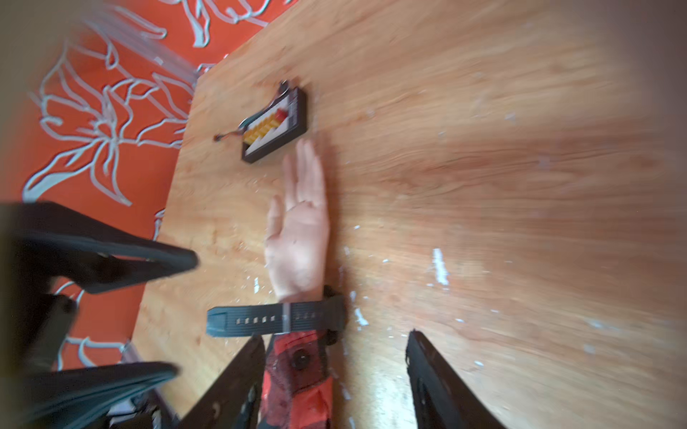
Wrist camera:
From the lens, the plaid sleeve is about 0.192 metres away.
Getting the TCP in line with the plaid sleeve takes 0.032 metres left and 0.112 metres down.
